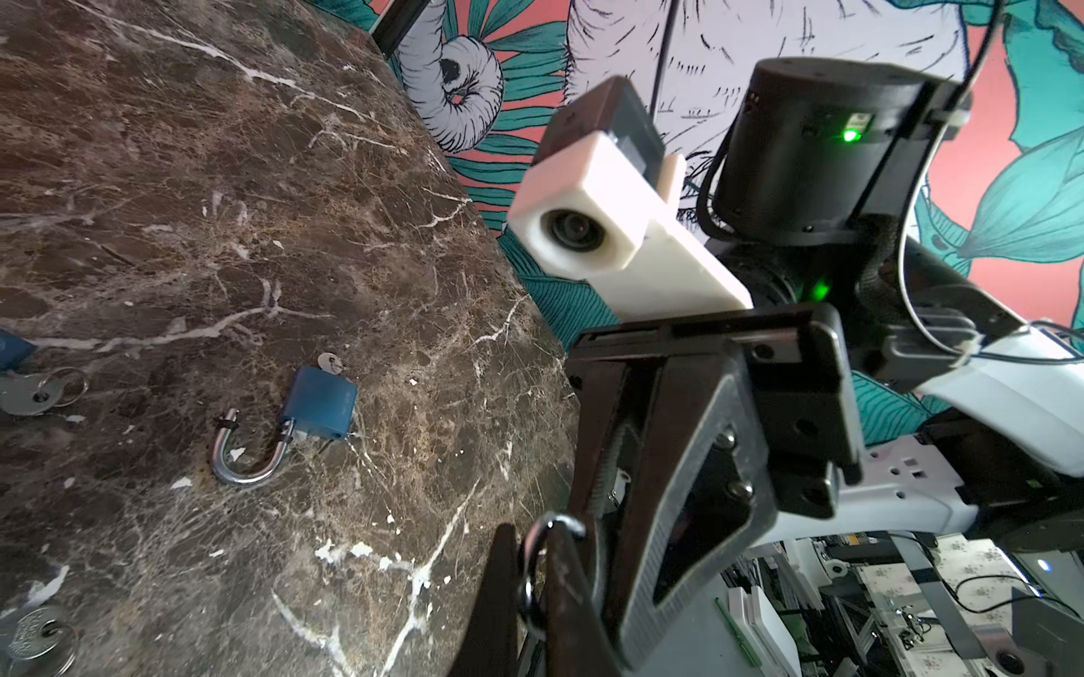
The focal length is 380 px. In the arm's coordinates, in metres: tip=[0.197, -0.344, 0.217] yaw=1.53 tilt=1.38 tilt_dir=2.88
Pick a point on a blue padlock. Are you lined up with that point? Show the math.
Blue padlock: pixel (318, 410)
Where the gripper would land, going straight down: (209, 654)
Gap right in the image ≈ -0.005 m, after correcting for the viewing angle (in raw pixels, the point is right of the landing spot)
Gap up in the image ≈ 0.124 m
Image right, in the arm's axes = (cos(yaw), sin(yaw)) = (cos(1.53), sin(1.53)) = (0.041, 0.999)
Image up, in the arm's axes = (-sin(yaw), cos(yaw)) = (-0.999, 0.041)
Move = gap right × image right + gap up × image up = -0.005 × (0.041, 0.999) + 0.124 × (-0.999, 0.041) = (-0.124, 0.000) m
New position = tip + move = (0.197, -0.344) + (-0.124, 0.000) = (0.073, -0.344) m
Length of the move = √((-0.124)² + 0.000²) = 0.124 m
Lined up (within 0.02 m)? 0.124 ≥ 0.02, so no
